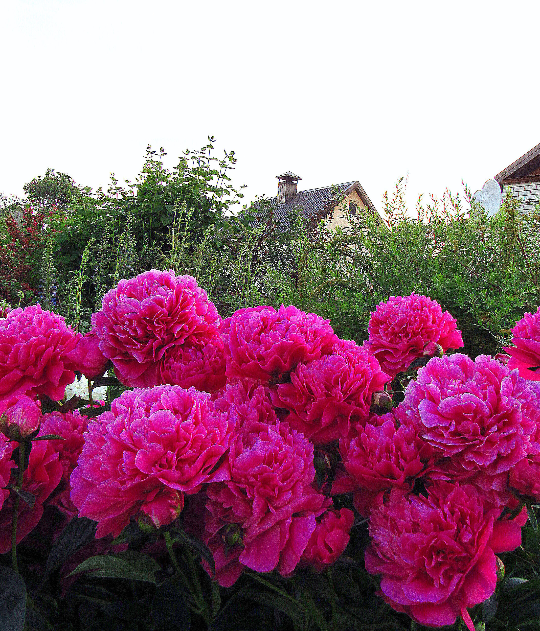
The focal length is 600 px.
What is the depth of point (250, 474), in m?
0.573
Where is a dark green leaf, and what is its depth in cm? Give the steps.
Location: (120, 566)
Edges: (77, 566), (159, 567)
Apparent size = √((159 - 77)² + (567 - 566)²) = 82 px
Real size ≈ 8.1 cm
Depth = focal length · real size / apparent size = 600 · 8.1 / 82 = 59.3 cm
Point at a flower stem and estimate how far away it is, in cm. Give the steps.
Location: (16, 507)
Edges: (15, 571), (23, 442)
Apparent size = √((23 - 15)² + (571 - 442)²) = 129 px
Real size ≈ 13.4 cm
Depth = focal length · real size / apparent size = 600 · 13.4 / 129 = 62.3 cm
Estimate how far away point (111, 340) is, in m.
0.760
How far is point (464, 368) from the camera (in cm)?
67.7
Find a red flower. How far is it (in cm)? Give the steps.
Location: (263, 503)
Edges: (228, 586), (285, 423)
Apparent size = √((285 - 228)² + (586 - 423)²) = 173 px
Real size ≈ 16.7 cm
Depth = focal length · real size / apparent size = 600 · 16.7 / 173 = 57.9 cm
